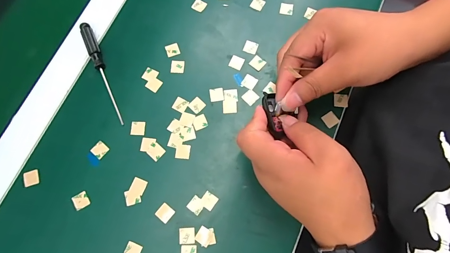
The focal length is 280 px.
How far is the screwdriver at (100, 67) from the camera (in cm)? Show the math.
Opposite edges: (83, 22), (121, 125)
True size across the line of sight: about 12.6 cm
Apparent size = sqrt((121 - 83)^2 + (125 - 22)^2) = 110 px
Distance from the camera = focal length * true size / apparent size = 280 * 12.6 / 110 = 32.1 cm
